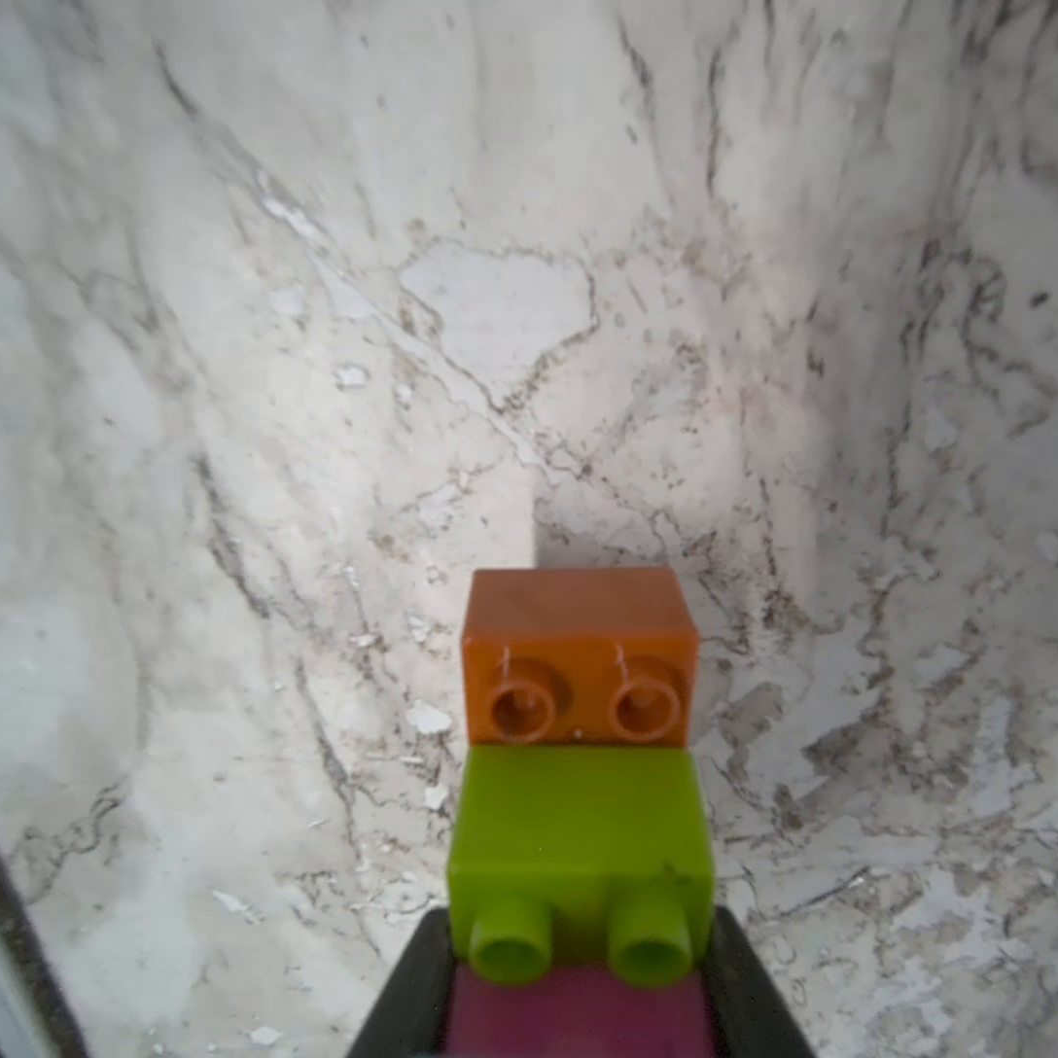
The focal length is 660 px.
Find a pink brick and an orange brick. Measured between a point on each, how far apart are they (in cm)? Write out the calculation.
Pink brick: pixel (578, 1016), depth ≈ 7.2 cm
Orange brick: pixel (578, 656), depth ≈ 8.5 cm
Gap across the image ≈ 3.5 cm
Depth gap = 8.5 - 7.2 = 1.3 cm
Straight-line distance = sqrt(gap across the image^2 + depth gap^2) = sqrt(3.5^2 + 1.3^2) = 3.7 cm
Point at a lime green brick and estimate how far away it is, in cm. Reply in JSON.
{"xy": [578, 829], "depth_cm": 7.6}
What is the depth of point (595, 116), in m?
0.099
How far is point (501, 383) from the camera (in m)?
0.113
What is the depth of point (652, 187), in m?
0.103
